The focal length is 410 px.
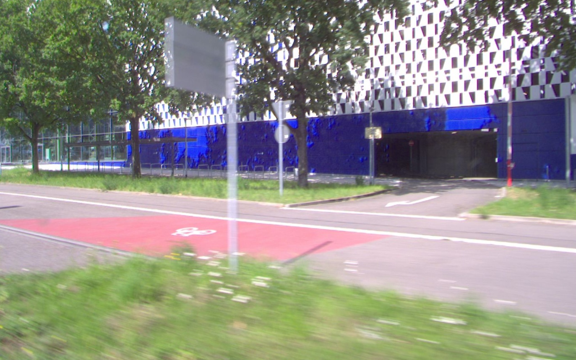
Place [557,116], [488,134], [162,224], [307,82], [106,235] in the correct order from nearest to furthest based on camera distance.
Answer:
[106,235], [162,224], [307,82], [557,116], [488,134]

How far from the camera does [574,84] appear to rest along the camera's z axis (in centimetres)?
2948

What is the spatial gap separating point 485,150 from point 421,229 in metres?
30.2

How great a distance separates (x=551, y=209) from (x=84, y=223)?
1128cm

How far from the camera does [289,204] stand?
1239cm

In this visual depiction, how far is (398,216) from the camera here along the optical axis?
34.2 feet

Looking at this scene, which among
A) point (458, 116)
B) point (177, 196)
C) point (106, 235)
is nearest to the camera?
point (106, 235)

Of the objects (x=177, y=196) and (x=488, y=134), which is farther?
(x=488, y=134)

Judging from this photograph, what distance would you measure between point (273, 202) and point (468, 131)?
2151cm

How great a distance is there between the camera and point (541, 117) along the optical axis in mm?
25630

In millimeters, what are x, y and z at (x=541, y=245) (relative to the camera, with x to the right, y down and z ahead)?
(4070, 1013, 7142)

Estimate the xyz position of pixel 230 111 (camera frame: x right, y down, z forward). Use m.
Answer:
(-0.72, -0.81, 5.03)

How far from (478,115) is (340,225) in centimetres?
2145

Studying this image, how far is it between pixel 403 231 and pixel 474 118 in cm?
2156

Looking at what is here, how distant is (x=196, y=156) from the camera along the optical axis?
125ft

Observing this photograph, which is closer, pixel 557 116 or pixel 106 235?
pixel 106 235

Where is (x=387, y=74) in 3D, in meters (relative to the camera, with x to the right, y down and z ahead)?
(7.56, -7.89, 32.31)

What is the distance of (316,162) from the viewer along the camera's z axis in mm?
32427

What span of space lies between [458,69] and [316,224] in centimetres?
2219

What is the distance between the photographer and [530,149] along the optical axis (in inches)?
1022

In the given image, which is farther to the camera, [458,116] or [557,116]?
[458,116]

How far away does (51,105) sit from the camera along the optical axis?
27.9m

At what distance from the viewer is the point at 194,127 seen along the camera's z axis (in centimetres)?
3814
